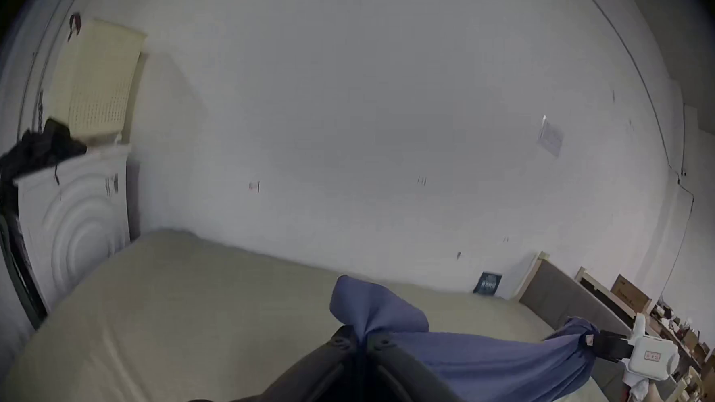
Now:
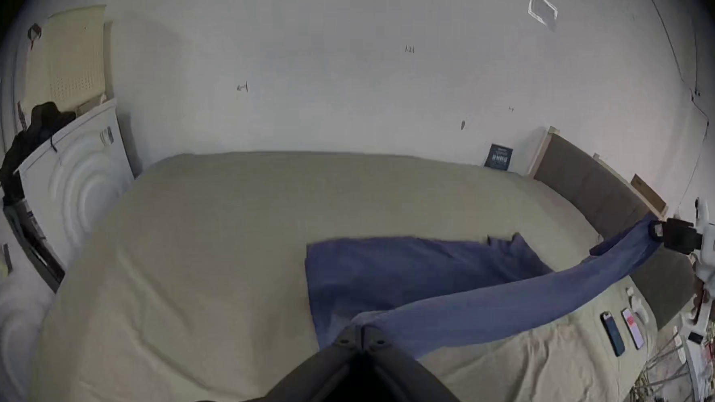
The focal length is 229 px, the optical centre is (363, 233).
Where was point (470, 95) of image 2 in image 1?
[470, 227]
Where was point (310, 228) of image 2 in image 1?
hidden
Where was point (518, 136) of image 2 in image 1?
[508, 263]
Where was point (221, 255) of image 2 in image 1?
[212, 385]
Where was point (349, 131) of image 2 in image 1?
[348, 252]
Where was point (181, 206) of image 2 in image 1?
[171, 306]
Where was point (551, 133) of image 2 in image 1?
[540, 258]
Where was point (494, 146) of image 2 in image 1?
[484, 274]
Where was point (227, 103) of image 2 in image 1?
[234, 195]
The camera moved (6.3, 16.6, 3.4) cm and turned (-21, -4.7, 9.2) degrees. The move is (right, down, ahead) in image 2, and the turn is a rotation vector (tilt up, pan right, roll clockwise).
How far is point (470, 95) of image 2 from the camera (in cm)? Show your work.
Match in image 1: (470, 227)
Lens distortion: too large to triangulate
Depth ≈ 87.4 cm
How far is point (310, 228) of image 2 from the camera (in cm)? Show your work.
Match in image 1: hidden, so can't triangulate
Depth ≈ 52.6 cm
